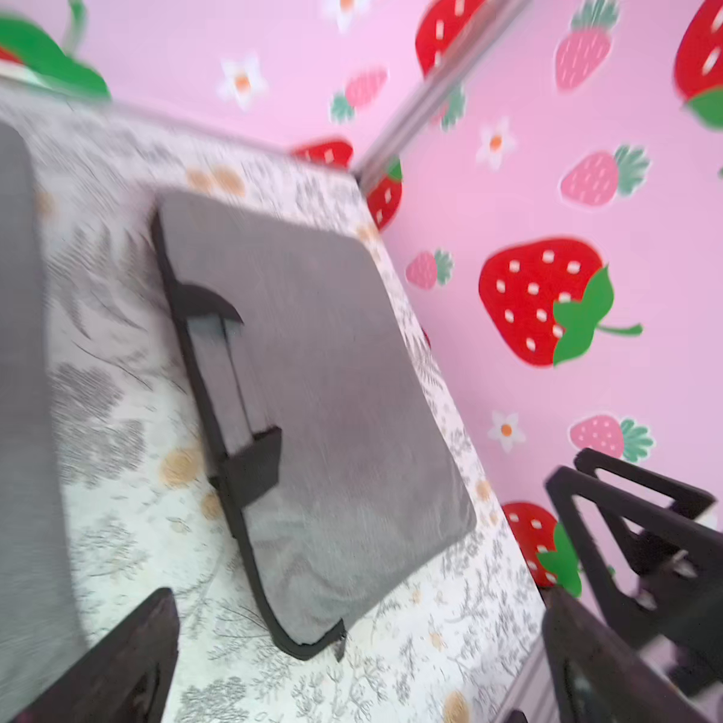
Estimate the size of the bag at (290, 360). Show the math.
Real size ≈ 38.9 cm
Endpoints: (231, 205), (382, 599)
Size in pixels = √((382 - 231)² + (599 - 205)²) = 422 px
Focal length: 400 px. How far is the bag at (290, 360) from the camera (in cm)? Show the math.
Distance = focal length · real size / size in pixels = 400 · 38.9 / 422 = 36.9 cm
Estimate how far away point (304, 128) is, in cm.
60.0
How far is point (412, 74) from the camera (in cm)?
59.9
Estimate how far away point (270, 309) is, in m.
0.398
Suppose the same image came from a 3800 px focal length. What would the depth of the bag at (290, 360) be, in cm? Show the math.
Distance = focal length · real size / size in pixels = 3800 · 38.9 / 422 = 350.3 cm
